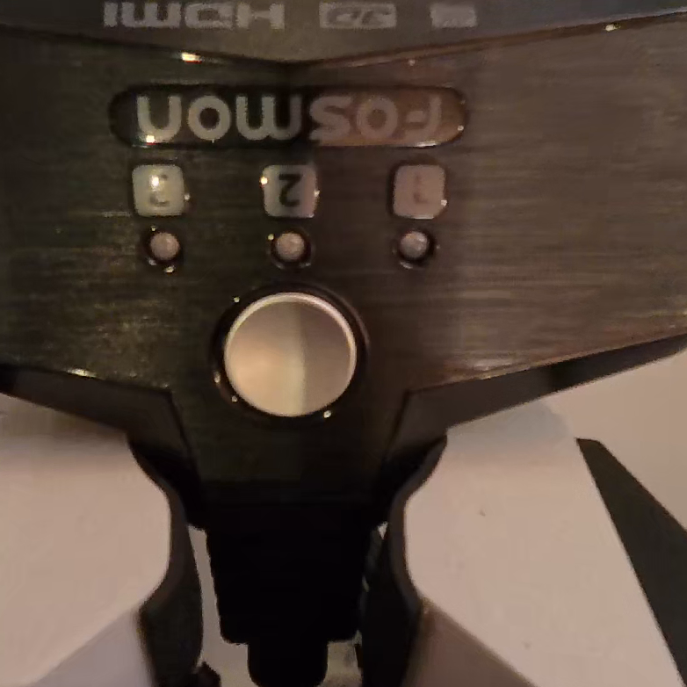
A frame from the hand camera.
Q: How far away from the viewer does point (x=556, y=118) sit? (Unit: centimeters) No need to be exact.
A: Somewhere near 8 centimeters.
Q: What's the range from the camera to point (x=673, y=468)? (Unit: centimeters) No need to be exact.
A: 26 centimeters or so.
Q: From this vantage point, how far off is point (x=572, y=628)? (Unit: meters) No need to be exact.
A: Depth: 0.07 meters.
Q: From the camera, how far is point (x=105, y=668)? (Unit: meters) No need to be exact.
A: Looks like 0.06 meters.
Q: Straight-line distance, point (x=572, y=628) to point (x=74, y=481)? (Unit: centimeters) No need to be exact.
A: That's roughly 6 centimeters.
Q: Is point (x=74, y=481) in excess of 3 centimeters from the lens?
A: yes
